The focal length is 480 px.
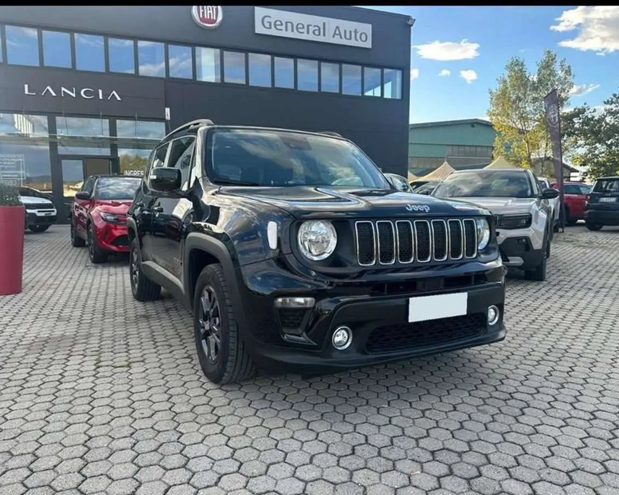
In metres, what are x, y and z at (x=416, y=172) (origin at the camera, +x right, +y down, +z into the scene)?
(10.00, -6.97, 45.07)

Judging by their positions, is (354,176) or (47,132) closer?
(354,176)

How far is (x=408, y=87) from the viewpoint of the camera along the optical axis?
72.4 feet

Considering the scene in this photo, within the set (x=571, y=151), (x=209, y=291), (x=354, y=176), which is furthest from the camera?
(x=571, y=151)

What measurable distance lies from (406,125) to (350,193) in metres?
19.9

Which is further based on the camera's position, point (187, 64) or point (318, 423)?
point (187, 64)

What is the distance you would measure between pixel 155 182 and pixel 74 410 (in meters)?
1.83

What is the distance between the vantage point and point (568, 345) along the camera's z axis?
13.8 feet

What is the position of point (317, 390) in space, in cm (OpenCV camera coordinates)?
(5, 97, 325)

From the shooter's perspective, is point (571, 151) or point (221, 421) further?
point (571, 151)

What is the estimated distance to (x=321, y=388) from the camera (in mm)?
3274

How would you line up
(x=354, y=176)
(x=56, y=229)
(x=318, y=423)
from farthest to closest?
(x=56, y=229)
(x=354, y=176)
(x=318, y=423)

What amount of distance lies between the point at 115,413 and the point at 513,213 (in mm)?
5548

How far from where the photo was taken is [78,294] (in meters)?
6.39

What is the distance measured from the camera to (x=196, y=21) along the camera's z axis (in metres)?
18.1

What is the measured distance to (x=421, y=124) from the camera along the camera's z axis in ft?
159

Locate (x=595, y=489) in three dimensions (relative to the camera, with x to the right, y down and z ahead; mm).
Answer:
(1298, 1096, 2169)

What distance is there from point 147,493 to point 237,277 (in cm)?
120

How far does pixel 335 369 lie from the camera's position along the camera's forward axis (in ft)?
8.65

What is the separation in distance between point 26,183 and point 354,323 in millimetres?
17316

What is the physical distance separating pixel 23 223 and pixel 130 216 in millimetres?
1918

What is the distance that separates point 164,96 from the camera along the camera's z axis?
58.8 ft

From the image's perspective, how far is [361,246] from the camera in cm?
274
